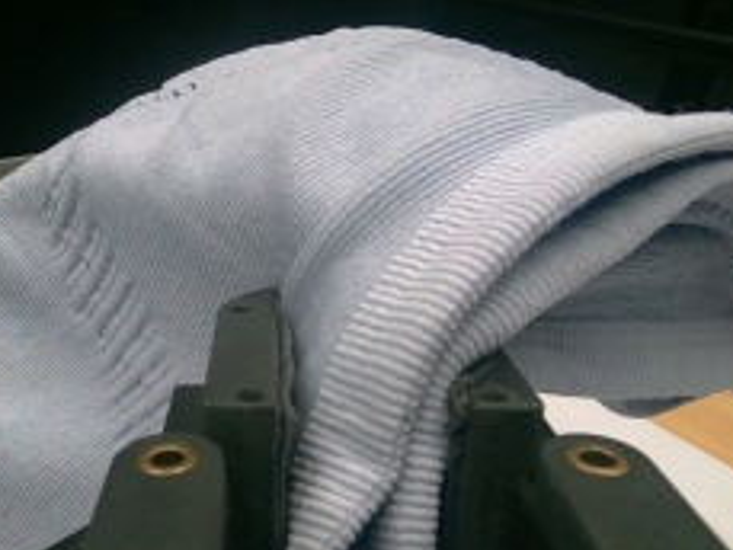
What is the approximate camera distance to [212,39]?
121.7 centimetres

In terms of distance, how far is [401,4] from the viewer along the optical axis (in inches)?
54.07

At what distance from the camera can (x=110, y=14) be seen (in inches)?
42.54

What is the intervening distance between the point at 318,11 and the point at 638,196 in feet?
4.409

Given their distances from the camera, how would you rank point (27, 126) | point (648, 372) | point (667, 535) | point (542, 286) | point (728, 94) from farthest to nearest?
point (728, 94) → point (27, 126) → point (648, 372) → point (542, 286) → point (667, 535)

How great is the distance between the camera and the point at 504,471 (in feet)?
0.248

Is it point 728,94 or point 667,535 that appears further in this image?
point 728,94

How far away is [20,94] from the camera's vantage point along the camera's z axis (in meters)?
1.027

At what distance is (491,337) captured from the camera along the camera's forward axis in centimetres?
7.9

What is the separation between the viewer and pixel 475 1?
1.292 metres

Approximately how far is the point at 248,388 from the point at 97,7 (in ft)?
3.791

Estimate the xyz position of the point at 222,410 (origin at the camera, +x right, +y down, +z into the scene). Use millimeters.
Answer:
(-15, 14, 69)

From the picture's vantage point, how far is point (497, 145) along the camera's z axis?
89 mm

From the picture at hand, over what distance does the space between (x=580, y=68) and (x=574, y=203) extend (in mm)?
1400

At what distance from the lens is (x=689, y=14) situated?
130.8 cm

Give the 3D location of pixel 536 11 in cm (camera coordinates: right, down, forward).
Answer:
(27.7, -43.9, 122.0)

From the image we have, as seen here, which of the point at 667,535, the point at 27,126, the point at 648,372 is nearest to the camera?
the point at 667,535

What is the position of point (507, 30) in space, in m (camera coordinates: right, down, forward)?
(0.246, -0.438, 1.305)

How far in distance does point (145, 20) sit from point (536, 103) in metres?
1.168

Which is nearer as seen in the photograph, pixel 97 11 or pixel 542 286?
pixel 542 286
